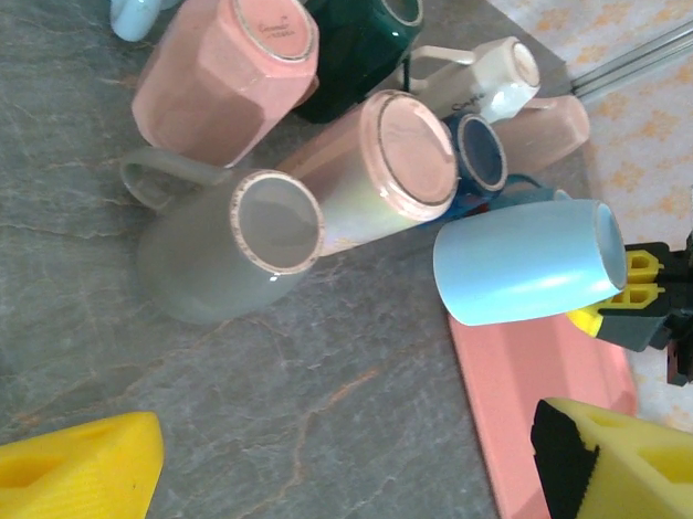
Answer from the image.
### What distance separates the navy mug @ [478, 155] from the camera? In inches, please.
Approximately 14.6 inches

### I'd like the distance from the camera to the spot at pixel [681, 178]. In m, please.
Approximately 0.726 meters

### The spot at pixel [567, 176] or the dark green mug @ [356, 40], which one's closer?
The dark green mug @ [356, 40]

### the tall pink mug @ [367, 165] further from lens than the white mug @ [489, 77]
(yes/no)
No

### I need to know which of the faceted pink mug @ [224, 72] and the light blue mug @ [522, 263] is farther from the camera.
The light blue mug

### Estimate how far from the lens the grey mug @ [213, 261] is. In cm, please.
Approximately 20.2 centimeters

